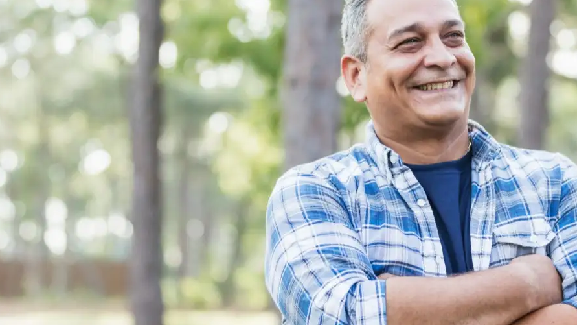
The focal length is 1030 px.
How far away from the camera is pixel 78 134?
1947 inches

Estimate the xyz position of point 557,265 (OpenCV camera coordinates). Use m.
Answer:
(0.68, 0.26, 2.56)

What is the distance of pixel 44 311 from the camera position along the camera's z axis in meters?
32.8

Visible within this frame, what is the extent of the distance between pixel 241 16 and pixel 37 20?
26597mm

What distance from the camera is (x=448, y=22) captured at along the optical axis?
8.73ft

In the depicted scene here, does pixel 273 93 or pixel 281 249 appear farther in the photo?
pixel 273 93

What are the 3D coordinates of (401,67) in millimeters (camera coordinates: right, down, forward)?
(294, -247, 2646)

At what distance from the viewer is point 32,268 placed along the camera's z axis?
4553 cm

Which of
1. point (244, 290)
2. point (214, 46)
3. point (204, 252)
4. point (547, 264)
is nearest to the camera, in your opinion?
point (547, 264)

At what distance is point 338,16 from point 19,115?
42860 mm

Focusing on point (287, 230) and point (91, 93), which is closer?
point (287, 230)

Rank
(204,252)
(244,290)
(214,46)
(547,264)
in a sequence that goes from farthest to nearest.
(204,252) > (244,290) > (214,46) > (547,264)

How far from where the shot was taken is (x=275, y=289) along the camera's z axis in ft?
8.34

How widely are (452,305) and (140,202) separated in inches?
545

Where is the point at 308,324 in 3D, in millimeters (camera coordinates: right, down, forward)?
(47, 377, 2406)

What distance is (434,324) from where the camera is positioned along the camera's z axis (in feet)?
7.55

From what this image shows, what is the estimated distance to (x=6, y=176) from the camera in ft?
196

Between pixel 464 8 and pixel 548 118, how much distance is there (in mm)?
1819

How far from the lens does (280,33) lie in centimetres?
1266

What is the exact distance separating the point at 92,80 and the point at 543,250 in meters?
41.3

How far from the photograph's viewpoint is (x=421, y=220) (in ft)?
8.19

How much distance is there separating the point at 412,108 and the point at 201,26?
1069 cm

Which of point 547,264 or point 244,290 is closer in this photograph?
point 547,264
